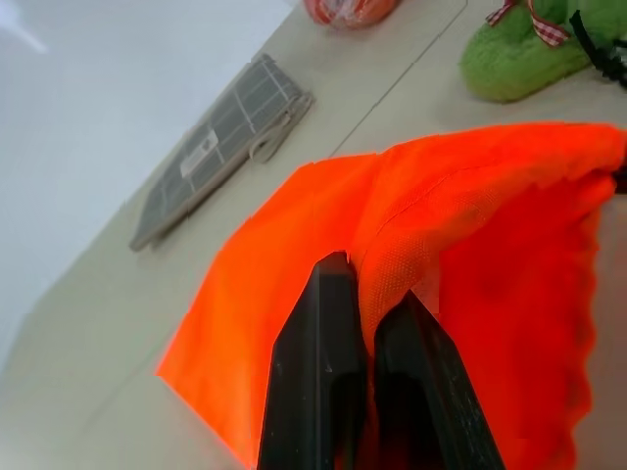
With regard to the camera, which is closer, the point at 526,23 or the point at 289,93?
the point at 526,23

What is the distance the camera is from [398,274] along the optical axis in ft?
0.22

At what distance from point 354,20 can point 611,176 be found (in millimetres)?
274

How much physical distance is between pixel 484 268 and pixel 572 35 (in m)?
0.11

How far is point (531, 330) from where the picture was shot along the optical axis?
0.354ft

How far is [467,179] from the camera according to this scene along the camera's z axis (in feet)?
0.24

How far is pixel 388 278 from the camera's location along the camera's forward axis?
0.07m

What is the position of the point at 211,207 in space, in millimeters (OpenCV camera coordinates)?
(-91, -27, 350)

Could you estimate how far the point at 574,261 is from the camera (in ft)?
0.36

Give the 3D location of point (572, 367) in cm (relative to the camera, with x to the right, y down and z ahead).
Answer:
(6.8, 3.4, 10.0)

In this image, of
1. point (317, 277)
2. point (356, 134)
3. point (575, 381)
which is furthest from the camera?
point (356, 134)

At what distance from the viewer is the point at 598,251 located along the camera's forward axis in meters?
0.11

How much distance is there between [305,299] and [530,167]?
5.3 cm

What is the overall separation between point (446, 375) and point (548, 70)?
0.508ft

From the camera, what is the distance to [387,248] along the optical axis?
0.223 feet

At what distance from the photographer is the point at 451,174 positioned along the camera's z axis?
7.9 centimetres

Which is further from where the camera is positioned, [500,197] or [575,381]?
[575,381]

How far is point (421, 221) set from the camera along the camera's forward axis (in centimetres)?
7.0

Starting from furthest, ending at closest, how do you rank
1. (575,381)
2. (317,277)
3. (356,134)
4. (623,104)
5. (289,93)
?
(289,93) → (356,134) → (623,104) → (575,381) → (317,277)

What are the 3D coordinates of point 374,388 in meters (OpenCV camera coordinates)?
(0.010, 0.025, 0.063)

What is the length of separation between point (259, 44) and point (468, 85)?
466 millimetres

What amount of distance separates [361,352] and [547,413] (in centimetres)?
6.8

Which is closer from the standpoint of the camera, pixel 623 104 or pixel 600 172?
pixel 600 172
